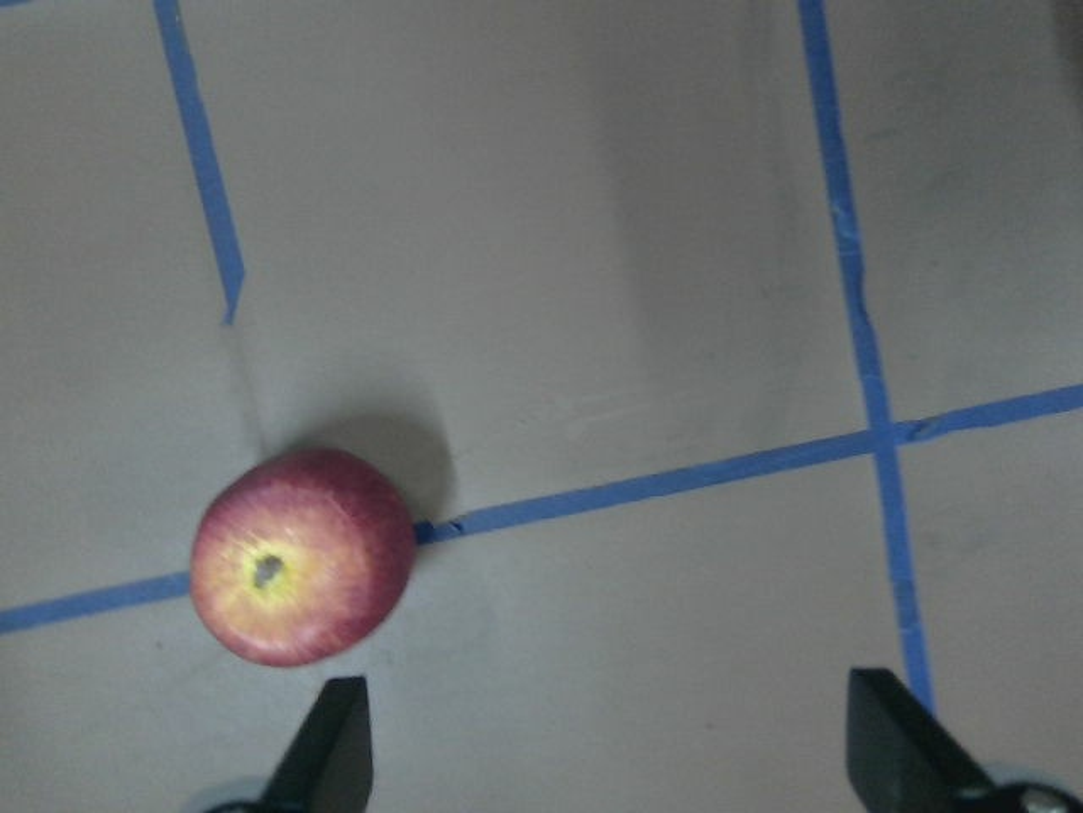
A gripper closing on the red apple needs an opening of about 0.08 m.
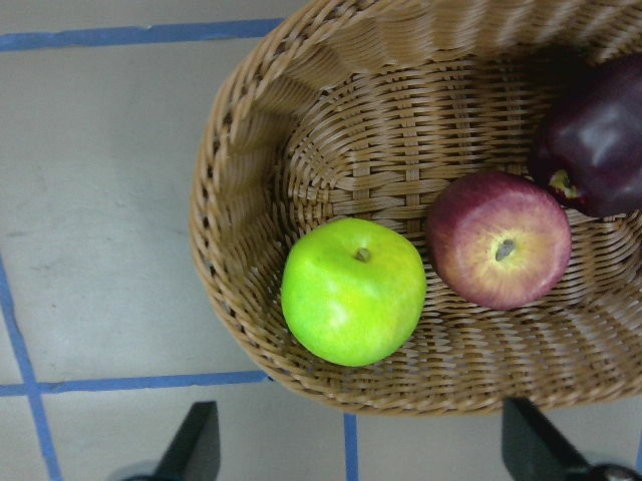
A gripper closing on the green apple at (353, 288) needs an opening of about 0.08 m.
